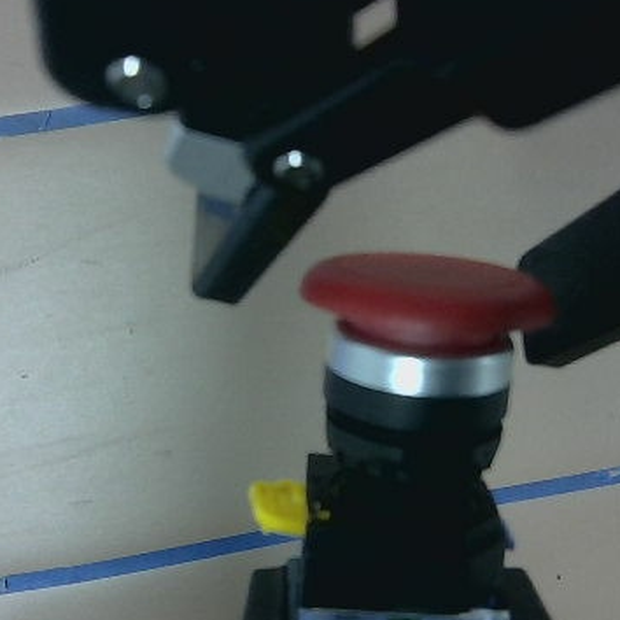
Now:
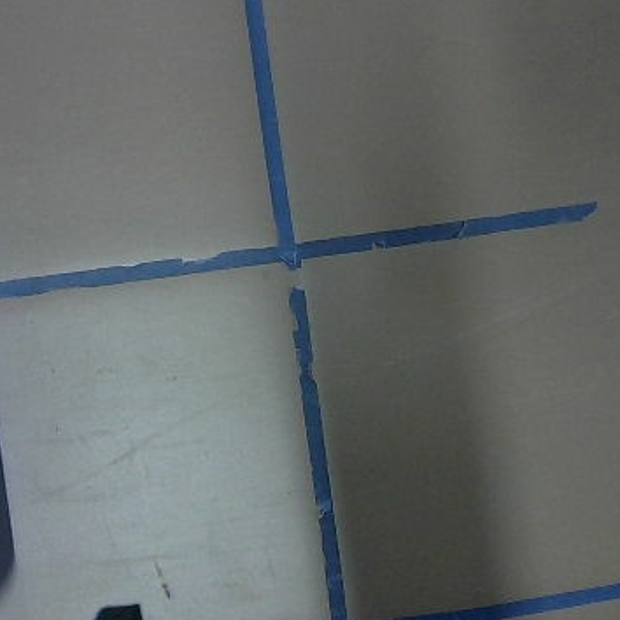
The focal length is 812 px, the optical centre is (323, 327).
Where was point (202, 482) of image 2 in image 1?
out of view
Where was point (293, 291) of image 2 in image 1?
out of view
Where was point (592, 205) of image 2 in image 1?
hidden
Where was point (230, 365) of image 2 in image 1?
out of view
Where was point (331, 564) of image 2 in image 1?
out of view
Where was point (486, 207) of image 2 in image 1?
hidden
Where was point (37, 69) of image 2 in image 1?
out of view
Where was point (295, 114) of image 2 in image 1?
out of view
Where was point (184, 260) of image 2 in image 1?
out of view
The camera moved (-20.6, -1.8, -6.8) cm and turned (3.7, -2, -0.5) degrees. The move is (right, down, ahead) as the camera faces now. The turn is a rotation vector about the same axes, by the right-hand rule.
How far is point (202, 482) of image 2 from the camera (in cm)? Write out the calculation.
In image 1: out of view, so can't triangulate
Depth ≈ 49.1 cm
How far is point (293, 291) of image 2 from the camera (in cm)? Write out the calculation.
In image 1: out of view, so can't triangulate
Depth ≈ 48.3 cm
